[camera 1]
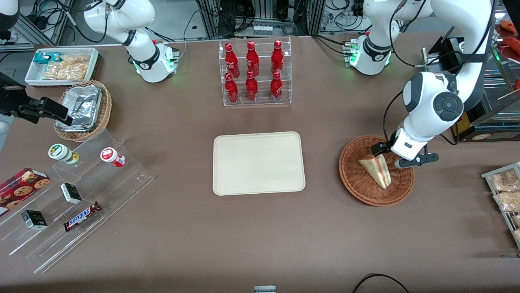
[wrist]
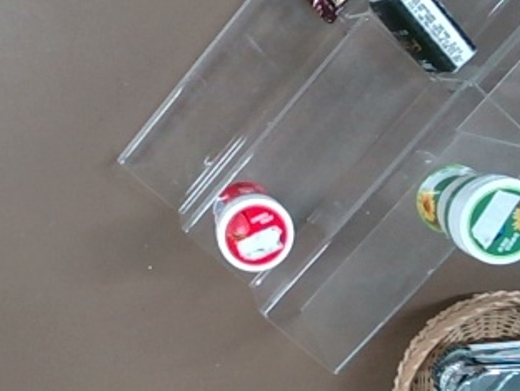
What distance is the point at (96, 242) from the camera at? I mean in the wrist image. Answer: 619 mm
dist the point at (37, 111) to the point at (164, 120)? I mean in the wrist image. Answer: 118 mm
